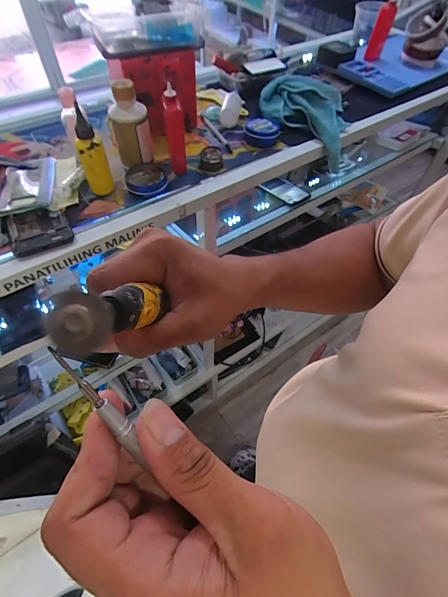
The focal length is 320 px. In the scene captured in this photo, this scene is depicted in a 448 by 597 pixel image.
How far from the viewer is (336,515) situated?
21.5 centimetres

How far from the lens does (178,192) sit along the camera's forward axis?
0.491 metres

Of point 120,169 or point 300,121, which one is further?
point 300,121

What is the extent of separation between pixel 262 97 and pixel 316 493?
0.633 meters

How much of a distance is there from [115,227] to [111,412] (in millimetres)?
362

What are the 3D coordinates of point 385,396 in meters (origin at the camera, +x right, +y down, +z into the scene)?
(0.098, 0.059, 0.193)

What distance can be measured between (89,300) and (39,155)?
1.720 feet

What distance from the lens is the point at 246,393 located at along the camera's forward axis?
1393 mm

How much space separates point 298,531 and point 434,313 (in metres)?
0.140

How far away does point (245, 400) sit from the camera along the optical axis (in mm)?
1379

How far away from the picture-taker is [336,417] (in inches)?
9.57

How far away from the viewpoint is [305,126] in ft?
1.975

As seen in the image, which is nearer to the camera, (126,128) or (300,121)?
(126,128)

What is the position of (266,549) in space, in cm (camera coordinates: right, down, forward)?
(1.6, 9.2, 11.6)

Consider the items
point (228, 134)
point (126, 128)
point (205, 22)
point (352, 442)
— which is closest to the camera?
point (352, 442)

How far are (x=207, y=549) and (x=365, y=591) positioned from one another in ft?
0.396

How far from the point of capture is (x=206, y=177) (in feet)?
1.679

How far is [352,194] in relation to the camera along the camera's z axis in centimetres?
119.5

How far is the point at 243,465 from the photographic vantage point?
1190 millimetres

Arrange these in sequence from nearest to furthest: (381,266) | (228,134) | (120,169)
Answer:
(381,266) < (120,169) < (228,134)

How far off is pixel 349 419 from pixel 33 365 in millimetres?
1091

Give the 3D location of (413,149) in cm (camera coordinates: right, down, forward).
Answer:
(57.3, -45.0, 96.2)

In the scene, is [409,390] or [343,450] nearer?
[409,390]
